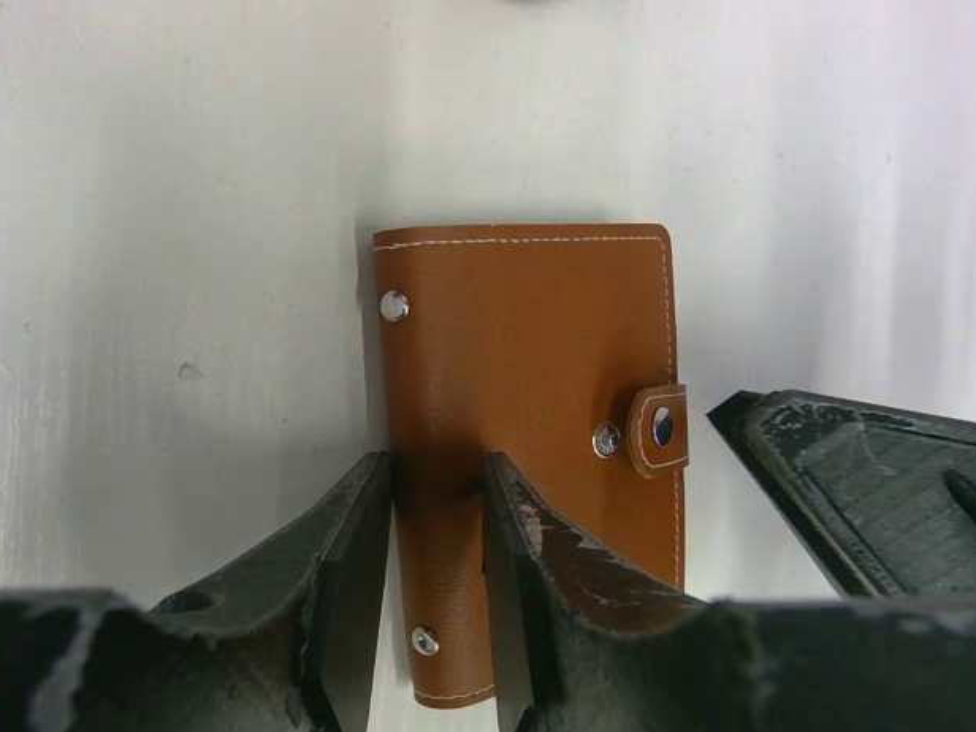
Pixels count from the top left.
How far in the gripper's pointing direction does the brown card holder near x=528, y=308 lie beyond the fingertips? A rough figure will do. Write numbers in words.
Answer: twenty-seven millimetres
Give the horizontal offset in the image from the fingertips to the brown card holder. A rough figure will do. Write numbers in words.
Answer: twenty-two millimetres to the right
